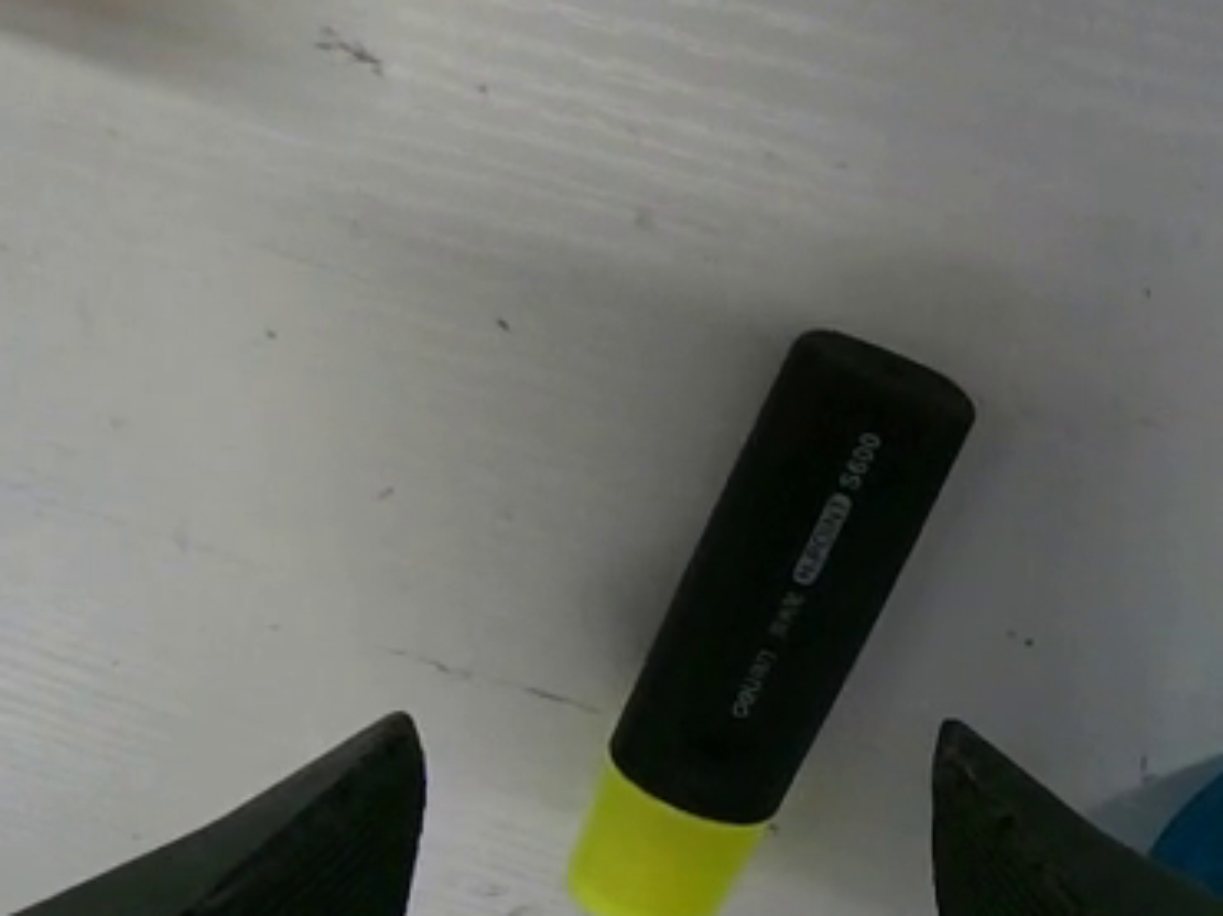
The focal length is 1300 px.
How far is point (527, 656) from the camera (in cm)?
20.3
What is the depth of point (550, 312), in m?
0.17
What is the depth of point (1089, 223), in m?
0.15
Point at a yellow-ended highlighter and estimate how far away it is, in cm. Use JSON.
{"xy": [854, 441], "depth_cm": 15.9}
